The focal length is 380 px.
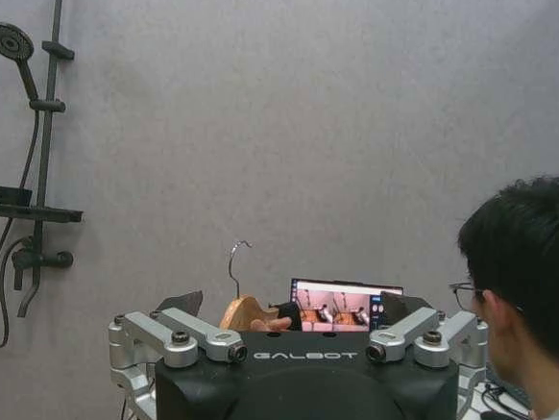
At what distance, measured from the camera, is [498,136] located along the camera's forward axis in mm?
1291

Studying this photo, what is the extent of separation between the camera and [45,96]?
130.5 cm

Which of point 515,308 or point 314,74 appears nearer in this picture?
point 515,308

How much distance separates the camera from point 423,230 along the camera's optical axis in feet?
4.280

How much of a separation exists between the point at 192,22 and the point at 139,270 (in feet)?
2.915

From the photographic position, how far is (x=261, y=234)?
1.315m

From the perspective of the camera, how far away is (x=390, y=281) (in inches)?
51.60

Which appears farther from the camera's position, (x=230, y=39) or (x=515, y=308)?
(x=230, y=39)

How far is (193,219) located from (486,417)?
0.992 meters

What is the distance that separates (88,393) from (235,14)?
144.4 cm

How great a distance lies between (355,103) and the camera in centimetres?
129.9

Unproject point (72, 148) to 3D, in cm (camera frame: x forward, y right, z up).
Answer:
(131.8, -73.3, 21.8)

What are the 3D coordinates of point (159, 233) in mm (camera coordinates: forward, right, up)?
(1321, -421, -81)

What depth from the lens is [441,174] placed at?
129.9cm

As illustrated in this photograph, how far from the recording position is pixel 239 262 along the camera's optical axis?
51.81 inches

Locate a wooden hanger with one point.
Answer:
(245, 310)

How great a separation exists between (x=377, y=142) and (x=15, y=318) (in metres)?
1.434

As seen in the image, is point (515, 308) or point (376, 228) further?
point (376, 228)
